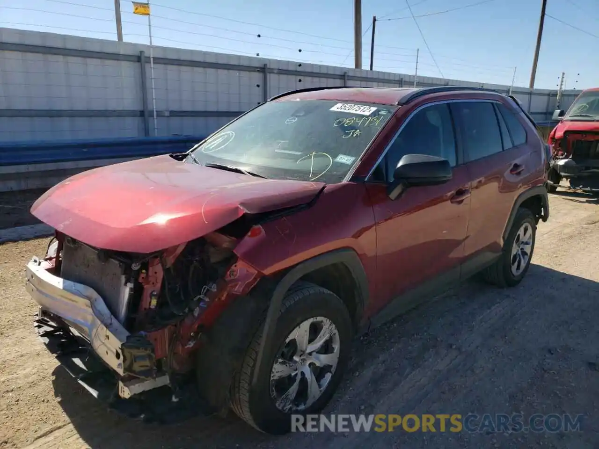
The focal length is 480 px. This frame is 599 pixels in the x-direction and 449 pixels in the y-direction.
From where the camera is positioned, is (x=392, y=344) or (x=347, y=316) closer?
(x=347, y=316)

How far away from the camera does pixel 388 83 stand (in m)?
17.6

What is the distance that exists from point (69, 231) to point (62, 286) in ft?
1.10

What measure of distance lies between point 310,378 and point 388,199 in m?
1.23

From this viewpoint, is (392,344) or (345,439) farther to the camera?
(392,344)

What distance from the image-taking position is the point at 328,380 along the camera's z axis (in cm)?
296

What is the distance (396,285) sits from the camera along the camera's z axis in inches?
133

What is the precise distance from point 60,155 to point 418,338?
680 cm

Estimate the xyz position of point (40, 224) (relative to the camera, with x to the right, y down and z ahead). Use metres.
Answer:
(-3.61, 0.00, 6.72)

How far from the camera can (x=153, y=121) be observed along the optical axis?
11.1 m

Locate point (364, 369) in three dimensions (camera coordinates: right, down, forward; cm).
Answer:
(47, 104, 346)

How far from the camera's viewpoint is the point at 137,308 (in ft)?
8.07

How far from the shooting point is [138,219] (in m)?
2.43

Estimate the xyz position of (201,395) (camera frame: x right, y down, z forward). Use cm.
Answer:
(-50, 87, 246)

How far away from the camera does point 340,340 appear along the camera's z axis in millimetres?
2953

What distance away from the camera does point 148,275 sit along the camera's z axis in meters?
2.44

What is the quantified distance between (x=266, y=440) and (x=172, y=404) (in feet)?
2.14

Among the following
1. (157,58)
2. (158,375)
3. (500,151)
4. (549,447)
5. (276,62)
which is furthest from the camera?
(276,62)

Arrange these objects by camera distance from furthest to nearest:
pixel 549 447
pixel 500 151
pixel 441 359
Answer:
1. pixel 500 151
2. pixel 441 359
3. pixel 549 447

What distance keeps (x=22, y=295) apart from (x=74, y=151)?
4525 mm

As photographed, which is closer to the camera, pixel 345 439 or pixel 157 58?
pixel 345 439

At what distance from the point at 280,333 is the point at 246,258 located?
1.53 feet

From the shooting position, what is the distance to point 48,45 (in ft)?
30.1
